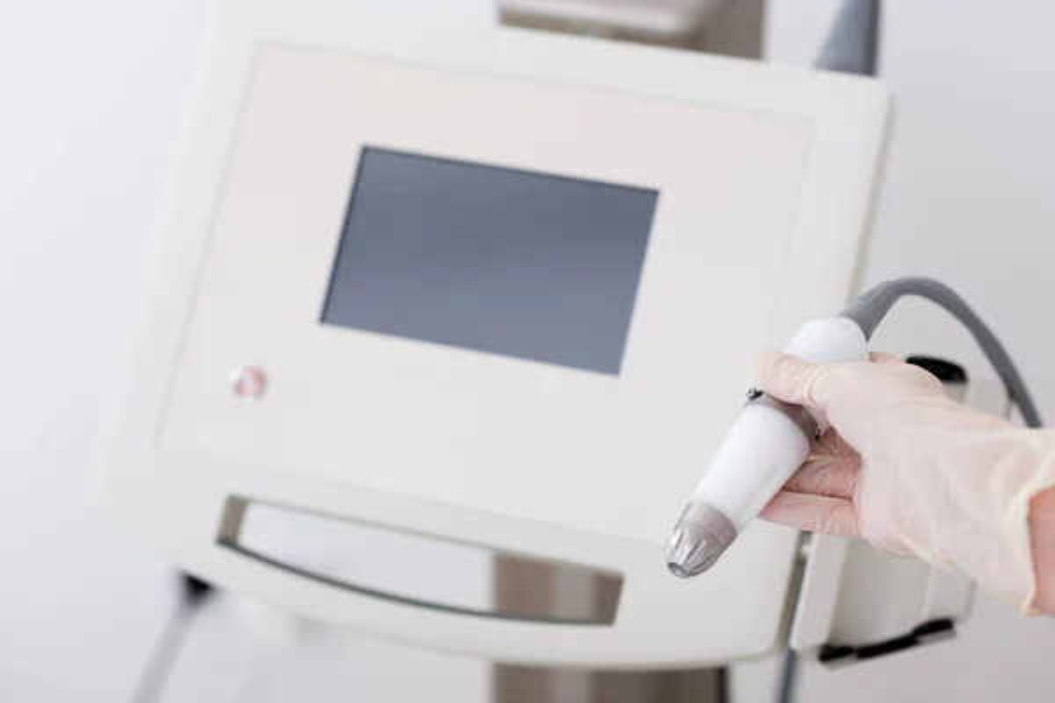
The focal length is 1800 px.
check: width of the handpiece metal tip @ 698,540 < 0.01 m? No.
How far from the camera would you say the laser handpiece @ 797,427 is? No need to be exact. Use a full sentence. The distance from the camera to the laser handpiece @ 797,427 is 0.88 m.
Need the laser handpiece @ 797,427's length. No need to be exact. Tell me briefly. End to end, the laser handpiece @ 797,427 spans about 0.18 m.
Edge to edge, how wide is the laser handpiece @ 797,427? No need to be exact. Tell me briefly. The true width of the laser handpiece @ 797,427 is 0.05 m.
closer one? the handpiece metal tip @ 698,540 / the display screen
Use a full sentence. Of the handpiece metal tip @ 698,540 and the display screen, the lower depth value goes to the handpiece metal tip.
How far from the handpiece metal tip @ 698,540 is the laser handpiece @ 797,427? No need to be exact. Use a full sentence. The distance from the laser handpiece @ 797,427 to the handpiece metal tip @ 698,540 is 0.09 m.
